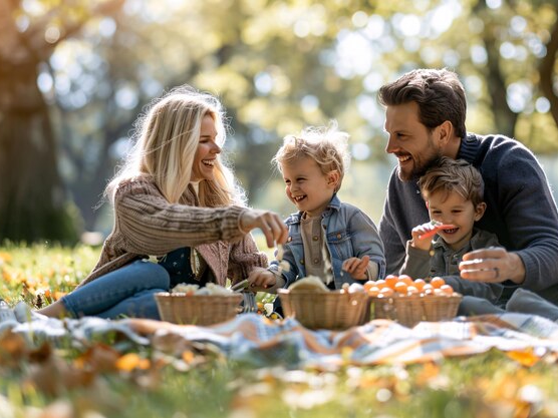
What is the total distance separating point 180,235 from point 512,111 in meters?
17.1

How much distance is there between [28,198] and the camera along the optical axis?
46.7ft

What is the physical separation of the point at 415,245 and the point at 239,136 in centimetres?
3442

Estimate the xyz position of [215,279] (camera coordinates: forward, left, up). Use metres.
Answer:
(4.71, 0.34, -0.38)

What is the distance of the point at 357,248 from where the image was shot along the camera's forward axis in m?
4.90

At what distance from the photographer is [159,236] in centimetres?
422

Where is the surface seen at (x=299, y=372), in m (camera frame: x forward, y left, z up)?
(2.67, -0.06, -0.50)

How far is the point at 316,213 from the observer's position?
16.6 feet

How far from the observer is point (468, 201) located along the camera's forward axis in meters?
4.48

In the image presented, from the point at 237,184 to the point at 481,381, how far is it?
3.04 m

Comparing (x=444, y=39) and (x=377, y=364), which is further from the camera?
(x=444, y=39)

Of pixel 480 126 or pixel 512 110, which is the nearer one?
pixel 512 110

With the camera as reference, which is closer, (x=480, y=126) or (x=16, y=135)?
(x=16, y=135)

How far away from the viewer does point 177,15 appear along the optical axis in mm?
26124

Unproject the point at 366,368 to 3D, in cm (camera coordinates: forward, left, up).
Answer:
(287, -29, -52)

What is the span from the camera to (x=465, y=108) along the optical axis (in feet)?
15.9

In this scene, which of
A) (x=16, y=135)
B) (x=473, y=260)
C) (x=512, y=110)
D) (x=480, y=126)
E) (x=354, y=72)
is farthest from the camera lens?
(x=354, y=72)

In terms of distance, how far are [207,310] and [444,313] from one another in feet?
3.21

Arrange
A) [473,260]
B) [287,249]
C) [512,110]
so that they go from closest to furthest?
[473,260], [287,249], [512,110]

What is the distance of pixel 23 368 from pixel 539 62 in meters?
17.2

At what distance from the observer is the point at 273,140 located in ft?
127

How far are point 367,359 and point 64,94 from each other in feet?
140

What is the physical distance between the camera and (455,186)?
440 centimetres
